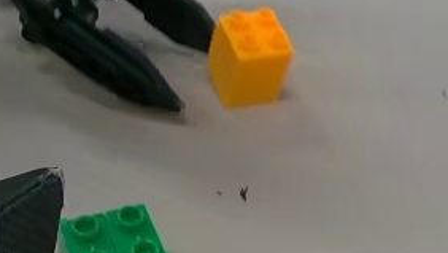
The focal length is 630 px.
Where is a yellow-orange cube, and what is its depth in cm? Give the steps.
Location: (248, 48)
Endpoints: (244, 12), (257, 101)
Span in pixels = √((257 - 244)² + (101 - 12)²) = 90 px
Actual span ≈ 4.6 cm
Distance from the camera = focal length × actual span / span in pixels = 630 × 4.6 / 90 = 32.2 cm
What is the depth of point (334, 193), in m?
0.281
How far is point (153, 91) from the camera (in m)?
0.303
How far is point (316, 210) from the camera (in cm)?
27.0
